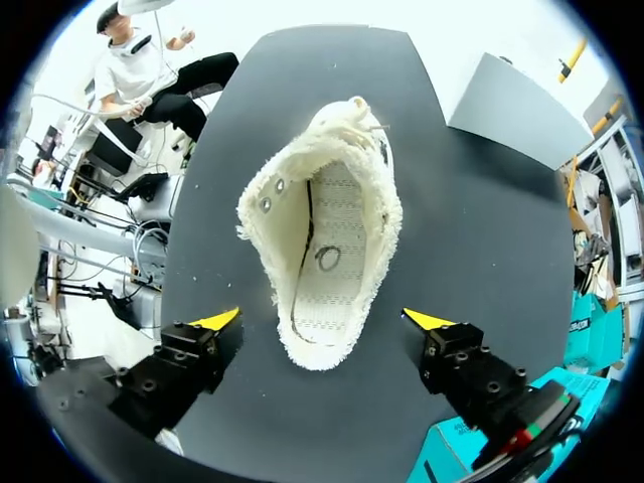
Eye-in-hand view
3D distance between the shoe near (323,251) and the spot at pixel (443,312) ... 0.143 m.
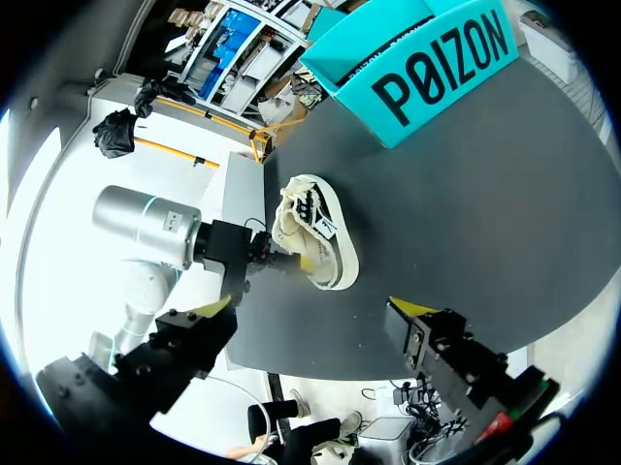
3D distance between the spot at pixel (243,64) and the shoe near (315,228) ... 2.429 m.
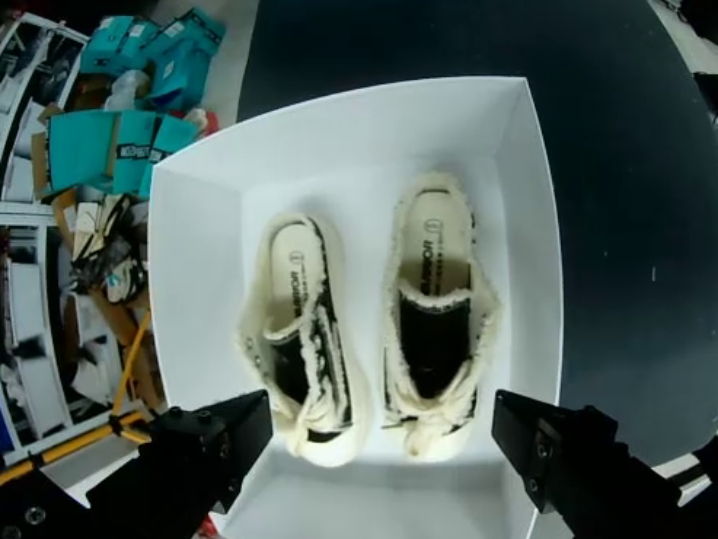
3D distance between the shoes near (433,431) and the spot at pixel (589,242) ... 0.236 m.
